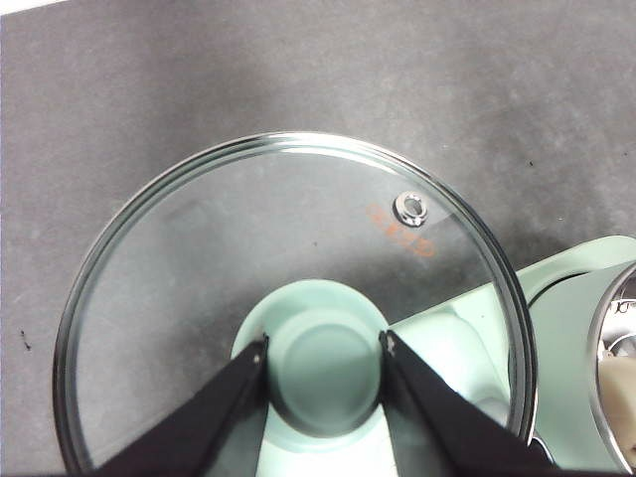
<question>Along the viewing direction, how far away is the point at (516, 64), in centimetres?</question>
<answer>The camera is 46 centimetres from the point at (516, 64).</answer>
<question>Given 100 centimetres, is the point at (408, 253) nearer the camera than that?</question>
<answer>yes</answer>
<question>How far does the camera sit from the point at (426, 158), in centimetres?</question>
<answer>It's about 42 centimetres away.</answer>
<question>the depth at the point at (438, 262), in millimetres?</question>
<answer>Depth: 394 millimetres.</answer>
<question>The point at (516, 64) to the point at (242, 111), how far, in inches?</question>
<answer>It comes to 11 inches.</answer>
